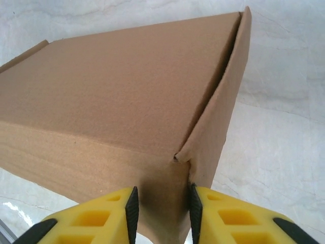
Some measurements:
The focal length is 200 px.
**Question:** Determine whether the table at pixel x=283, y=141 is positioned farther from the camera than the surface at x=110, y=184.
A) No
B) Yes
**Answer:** B)

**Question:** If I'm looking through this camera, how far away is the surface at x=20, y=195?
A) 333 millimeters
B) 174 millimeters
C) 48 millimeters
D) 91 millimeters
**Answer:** A)

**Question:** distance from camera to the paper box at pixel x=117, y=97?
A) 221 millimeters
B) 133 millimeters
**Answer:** B)

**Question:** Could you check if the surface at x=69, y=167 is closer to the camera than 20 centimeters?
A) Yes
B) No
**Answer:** A)

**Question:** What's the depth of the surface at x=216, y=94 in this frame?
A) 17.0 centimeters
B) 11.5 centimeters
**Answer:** B)

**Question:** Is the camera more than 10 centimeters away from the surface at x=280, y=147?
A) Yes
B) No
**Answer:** A)

